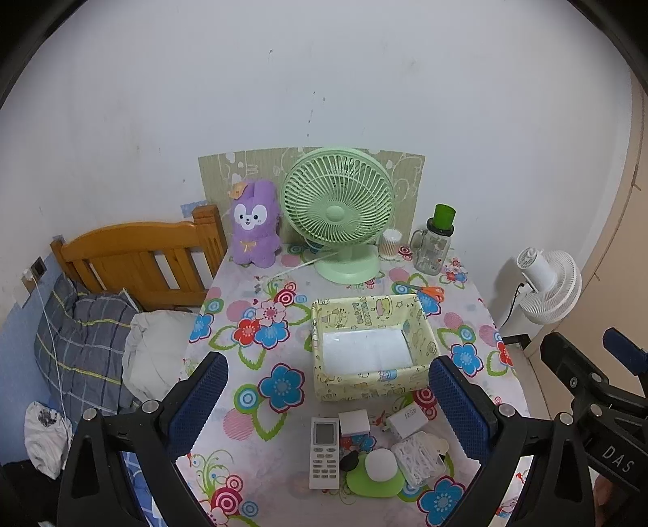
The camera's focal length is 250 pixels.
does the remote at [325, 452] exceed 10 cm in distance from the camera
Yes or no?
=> yes
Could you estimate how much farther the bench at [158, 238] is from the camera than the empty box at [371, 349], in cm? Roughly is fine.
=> 19 cm
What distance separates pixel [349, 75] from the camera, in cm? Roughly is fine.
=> 42 cm
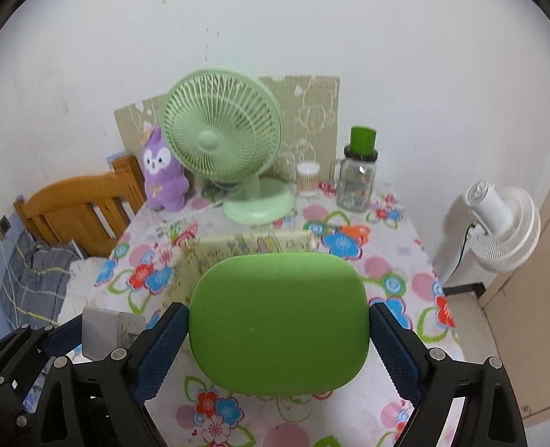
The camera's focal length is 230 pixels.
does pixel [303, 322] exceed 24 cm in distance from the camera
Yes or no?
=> no
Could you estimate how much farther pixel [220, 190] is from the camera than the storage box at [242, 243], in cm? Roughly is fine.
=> 29 cm
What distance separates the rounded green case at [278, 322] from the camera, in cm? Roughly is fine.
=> 10 cm
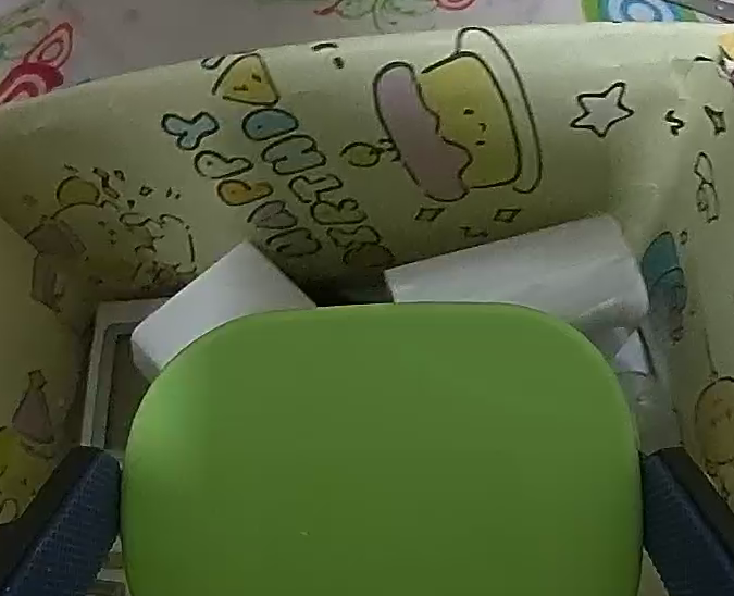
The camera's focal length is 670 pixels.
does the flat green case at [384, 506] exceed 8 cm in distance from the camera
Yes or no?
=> yes
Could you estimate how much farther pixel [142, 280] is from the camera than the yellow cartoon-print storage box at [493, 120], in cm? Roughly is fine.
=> 5 cm
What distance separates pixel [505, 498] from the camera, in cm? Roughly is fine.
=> 10 cm
